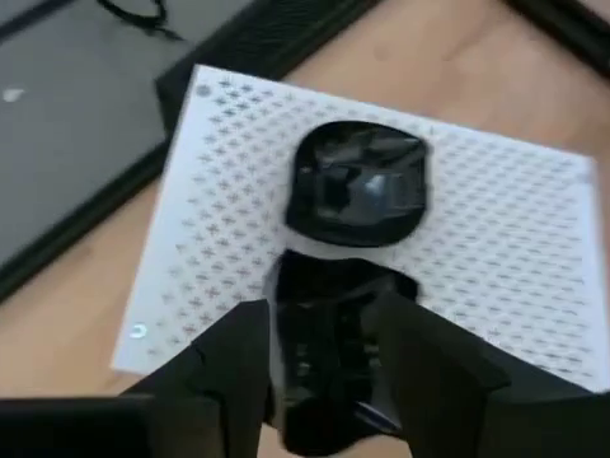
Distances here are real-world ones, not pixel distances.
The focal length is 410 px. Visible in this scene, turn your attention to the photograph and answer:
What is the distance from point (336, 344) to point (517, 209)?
0.610 ft

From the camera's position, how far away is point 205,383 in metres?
0.060

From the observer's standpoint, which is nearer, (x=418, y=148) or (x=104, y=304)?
(x=418, y=148)

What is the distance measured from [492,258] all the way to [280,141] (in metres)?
0.168

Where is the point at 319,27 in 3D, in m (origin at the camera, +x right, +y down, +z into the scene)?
(0.017, -0.239, 0.491)

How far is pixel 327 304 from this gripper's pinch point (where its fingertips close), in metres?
0.112

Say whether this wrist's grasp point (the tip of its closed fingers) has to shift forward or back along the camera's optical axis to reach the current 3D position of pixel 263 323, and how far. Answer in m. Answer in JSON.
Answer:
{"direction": "back", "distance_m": 0.020}

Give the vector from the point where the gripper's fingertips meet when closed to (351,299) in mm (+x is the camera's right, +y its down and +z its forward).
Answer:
(21, 18, 114)

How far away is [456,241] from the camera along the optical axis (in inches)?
11.40

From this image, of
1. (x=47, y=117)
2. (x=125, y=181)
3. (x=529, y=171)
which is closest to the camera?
(x=529, y=171)

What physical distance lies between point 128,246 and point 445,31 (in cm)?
47.5

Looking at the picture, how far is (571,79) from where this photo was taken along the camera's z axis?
563 millimetres

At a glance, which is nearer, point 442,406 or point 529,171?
point 442,406

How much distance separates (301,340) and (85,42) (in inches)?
61.79

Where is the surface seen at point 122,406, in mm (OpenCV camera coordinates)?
(-16, 15, 34)

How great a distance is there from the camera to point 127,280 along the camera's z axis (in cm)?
36.6

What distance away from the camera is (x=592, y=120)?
54.6 centimetres

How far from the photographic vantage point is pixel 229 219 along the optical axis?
10.25 inches

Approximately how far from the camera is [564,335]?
0.931 ft

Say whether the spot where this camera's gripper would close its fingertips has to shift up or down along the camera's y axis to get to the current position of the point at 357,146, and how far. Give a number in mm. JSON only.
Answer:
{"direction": "up", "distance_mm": 72}

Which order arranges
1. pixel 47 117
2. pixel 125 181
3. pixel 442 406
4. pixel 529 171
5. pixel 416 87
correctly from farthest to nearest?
pixel 47 117
pixel 416 87
pixel 125 181
pixel 529 171
pixel 442 406

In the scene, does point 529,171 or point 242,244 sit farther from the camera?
point 529,171

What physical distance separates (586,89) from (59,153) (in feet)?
4.364

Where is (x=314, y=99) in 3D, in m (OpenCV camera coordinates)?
(0.006, -0.094, 0.302)

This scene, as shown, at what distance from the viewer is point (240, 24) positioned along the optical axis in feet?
1.525

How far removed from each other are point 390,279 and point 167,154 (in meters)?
0.264

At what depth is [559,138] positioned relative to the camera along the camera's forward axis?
1.726 ft
